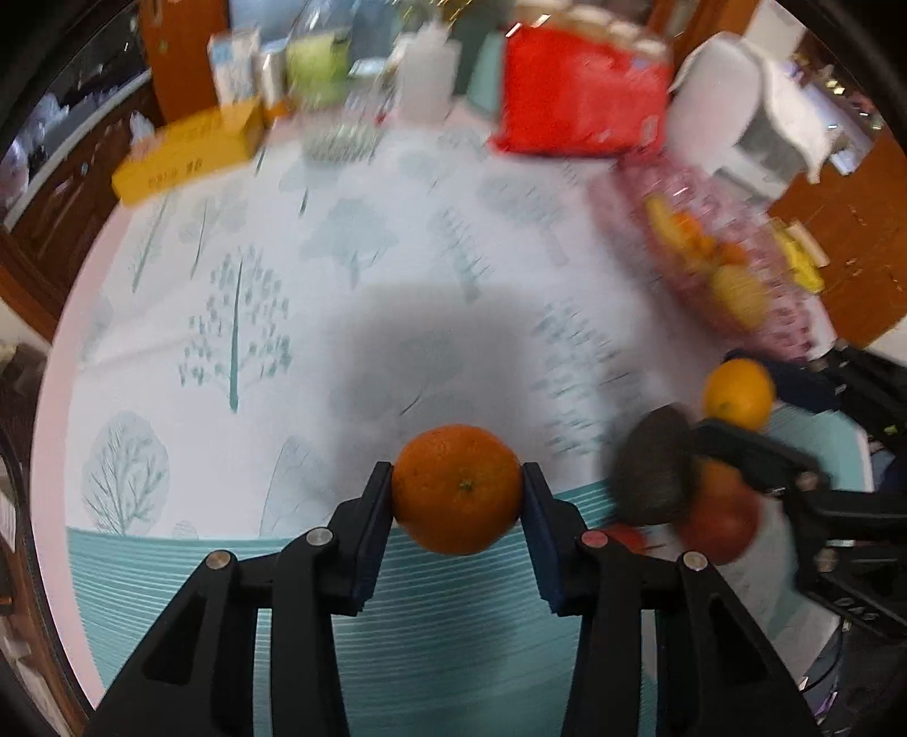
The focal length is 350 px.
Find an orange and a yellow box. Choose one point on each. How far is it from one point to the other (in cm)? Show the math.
Orange: at (458, 479), depth: about 9.6 cm
Yellow box: at (212, 139), depth: about 22.3 cm
Offset across the image: about 36.6 cm
Depth offset = 22.3 - 9.6 = 12.7 cm
Total distance = sqrt(offset across the image^2 + depth offset^2) = sqrt(36.6^2 + 12.7^2) = 38.7 cm
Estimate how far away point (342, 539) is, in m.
0.076
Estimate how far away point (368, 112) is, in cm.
29.2
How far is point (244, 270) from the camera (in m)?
0.212
